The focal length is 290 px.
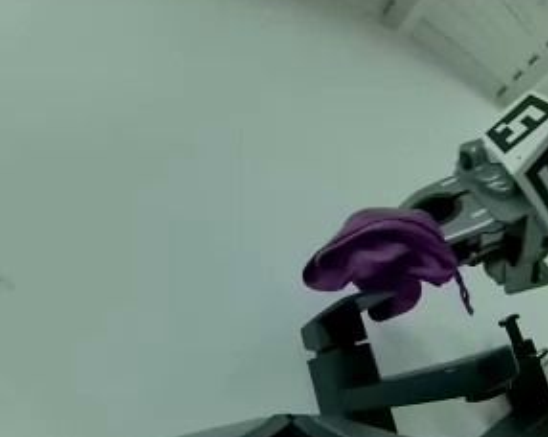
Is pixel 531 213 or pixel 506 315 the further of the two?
pixel 506 315

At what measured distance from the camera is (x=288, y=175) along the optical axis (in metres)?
0.41

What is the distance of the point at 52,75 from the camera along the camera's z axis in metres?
0.38

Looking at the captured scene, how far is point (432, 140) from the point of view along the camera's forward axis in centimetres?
75.0

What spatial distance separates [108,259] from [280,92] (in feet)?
1.46

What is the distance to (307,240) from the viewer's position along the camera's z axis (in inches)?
13.75

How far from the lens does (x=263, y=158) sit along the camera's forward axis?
1.358 feet

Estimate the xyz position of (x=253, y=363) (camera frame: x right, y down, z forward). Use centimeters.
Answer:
(-1.9, 12.8, 23.6)

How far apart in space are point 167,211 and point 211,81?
30.2 cm

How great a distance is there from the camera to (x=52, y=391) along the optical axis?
0.538 ft

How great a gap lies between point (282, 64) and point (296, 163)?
0.36 meters

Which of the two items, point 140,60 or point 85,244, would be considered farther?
point 140,60

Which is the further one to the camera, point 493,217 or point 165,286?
point 165,286

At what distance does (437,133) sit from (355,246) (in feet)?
2.66

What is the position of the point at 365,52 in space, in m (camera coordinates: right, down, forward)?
(0.341, -0.660, 1.065)

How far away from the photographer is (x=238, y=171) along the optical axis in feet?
1.25

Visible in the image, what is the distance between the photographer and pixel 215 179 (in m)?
0.36
